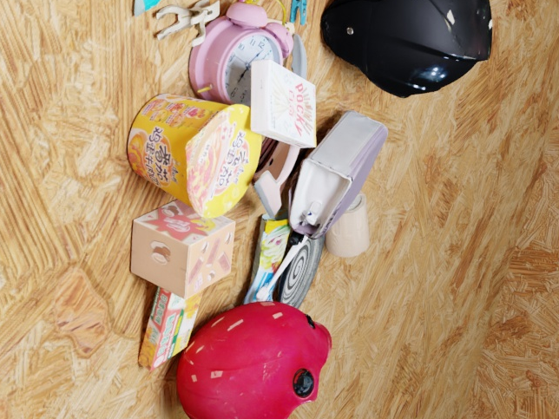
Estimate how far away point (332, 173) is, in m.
1.24
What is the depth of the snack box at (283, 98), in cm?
98.6
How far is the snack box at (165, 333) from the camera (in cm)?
107.6
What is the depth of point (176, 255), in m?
0.97
